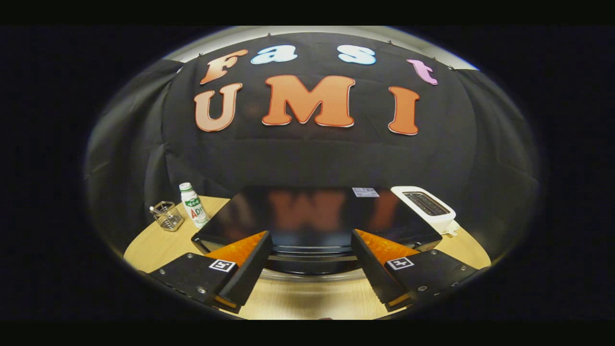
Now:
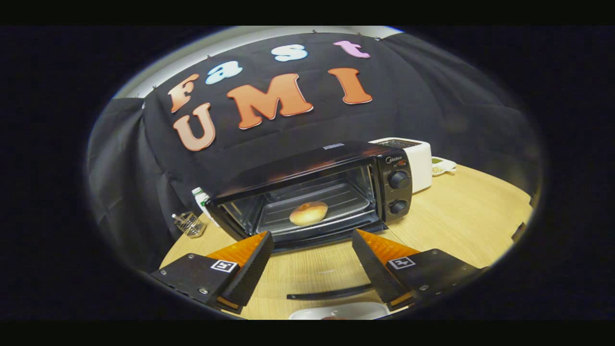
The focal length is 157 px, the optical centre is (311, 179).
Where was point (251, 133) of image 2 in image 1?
[271, 132]
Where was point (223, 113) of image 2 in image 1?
[252, 99]
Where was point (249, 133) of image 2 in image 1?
[270, 130]
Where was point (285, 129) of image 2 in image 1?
[310, 139]
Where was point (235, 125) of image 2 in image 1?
[259, 117]
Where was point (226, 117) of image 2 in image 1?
[252, 106]
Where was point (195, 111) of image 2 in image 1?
[223, 89]
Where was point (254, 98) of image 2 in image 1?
[294, 94]
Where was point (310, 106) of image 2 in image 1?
[350, 122]
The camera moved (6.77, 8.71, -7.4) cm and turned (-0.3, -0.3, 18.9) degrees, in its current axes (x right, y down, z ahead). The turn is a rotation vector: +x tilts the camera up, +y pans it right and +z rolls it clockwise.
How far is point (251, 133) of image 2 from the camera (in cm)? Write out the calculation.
Same point in image 1: (271, 132)
Lens distortion: too large to triangulate
Estimated depth ≈ 70.4 cm
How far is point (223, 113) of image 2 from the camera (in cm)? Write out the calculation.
Same point in image 1: (252, 99)
Lens distortion: too large to triangulate
Estimated depth ≈ 64.2 cm
